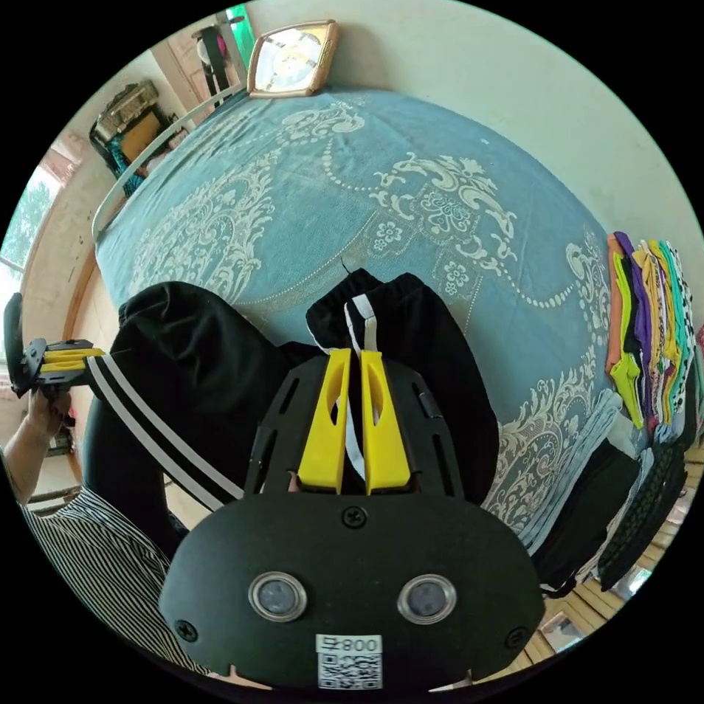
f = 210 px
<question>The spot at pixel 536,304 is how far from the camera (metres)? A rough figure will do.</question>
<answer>about 0.22 metres</answer>
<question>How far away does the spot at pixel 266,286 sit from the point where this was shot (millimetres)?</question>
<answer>about 240 millimetres</answer>
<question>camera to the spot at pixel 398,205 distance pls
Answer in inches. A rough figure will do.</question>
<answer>about 10 inches</answer>
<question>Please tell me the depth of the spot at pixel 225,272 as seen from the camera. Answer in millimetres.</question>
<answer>about 247 millimetres</answer>
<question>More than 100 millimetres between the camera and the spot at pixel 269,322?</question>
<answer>yes</answer>
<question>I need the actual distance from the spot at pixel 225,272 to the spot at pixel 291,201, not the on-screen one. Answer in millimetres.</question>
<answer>about 143 millimetres</answer>
